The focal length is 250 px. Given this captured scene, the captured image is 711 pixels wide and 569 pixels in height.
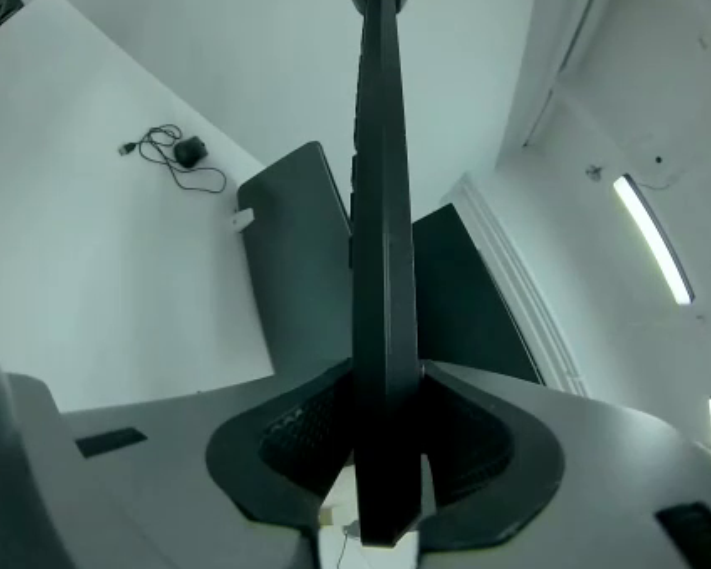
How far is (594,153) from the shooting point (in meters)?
1.856

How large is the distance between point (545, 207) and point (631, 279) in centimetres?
148.4

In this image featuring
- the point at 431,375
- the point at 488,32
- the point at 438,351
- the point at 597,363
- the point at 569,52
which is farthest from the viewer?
the point at 597,363

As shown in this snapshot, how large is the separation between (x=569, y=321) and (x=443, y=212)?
10.555ft

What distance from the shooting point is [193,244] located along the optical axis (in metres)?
0.443

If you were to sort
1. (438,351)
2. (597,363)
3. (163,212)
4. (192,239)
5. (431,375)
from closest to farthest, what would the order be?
(431,375) < (163,212) < (192,239) < (438,351) < (597,363)

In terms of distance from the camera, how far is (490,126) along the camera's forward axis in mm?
2051

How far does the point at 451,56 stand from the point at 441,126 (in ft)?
2.352

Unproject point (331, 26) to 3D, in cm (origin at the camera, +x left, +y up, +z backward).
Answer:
(15.9, 111.6, -78.0)

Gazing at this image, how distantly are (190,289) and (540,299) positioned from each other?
3300mm

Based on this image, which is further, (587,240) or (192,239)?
(587,240)

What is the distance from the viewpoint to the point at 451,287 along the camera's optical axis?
0.516 meters

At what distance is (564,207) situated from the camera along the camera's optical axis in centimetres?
258.8

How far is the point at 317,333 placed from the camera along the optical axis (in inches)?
18.67

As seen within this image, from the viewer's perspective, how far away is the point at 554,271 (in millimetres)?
2638

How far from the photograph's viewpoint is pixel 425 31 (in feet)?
3.154

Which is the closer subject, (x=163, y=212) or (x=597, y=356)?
(x=163, y=212)

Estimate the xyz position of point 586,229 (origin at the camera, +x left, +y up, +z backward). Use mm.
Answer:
(-3001, 604, -2460)

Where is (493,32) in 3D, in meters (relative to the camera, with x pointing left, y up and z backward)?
(-0.868, 1.636, -1.002)

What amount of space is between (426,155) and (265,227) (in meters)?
2.198

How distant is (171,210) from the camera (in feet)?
1.345

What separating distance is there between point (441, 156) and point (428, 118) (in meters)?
0.706

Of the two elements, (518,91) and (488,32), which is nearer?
(488,32)
